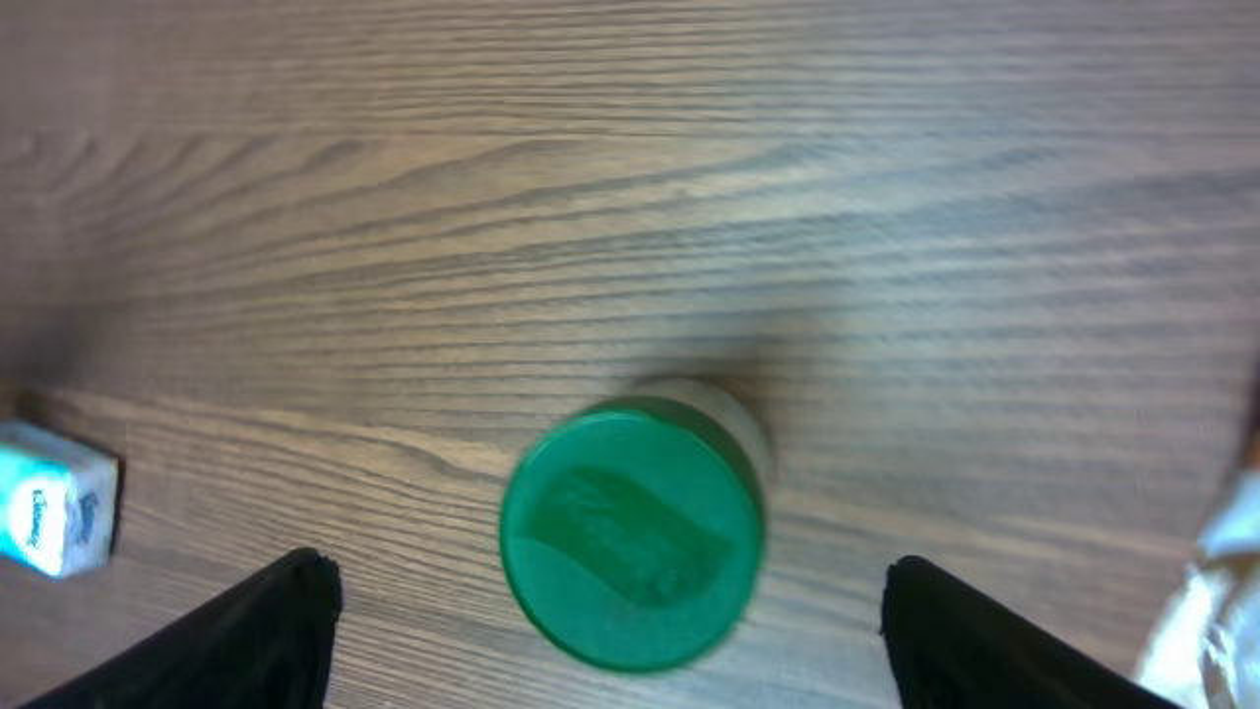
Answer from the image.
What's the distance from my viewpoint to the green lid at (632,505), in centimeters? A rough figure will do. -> Its depth is about 14 cm.
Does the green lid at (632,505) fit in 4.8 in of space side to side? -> yes
